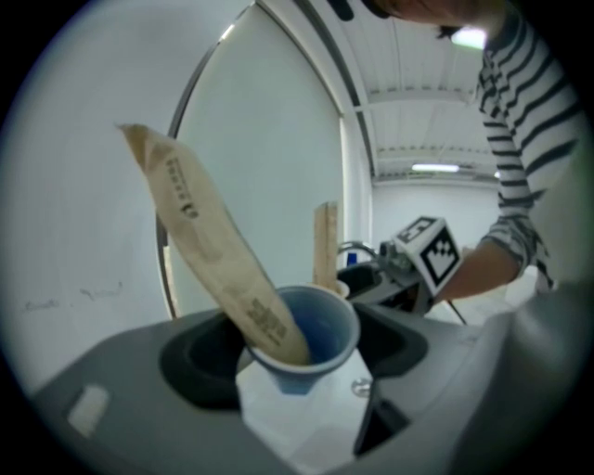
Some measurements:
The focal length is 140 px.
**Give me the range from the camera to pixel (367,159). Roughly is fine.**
266 centimeters from the camera.

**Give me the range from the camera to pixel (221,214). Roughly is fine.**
7 centimeters from the camera.

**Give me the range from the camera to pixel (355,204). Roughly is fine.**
144 centimeters from the camera.

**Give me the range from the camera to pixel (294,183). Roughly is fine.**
62 centimeters from the camera.

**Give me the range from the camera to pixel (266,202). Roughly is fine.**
46 centimeters from the camera.

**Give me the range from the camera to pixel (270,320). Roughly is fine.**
7 centimeters from the camera.

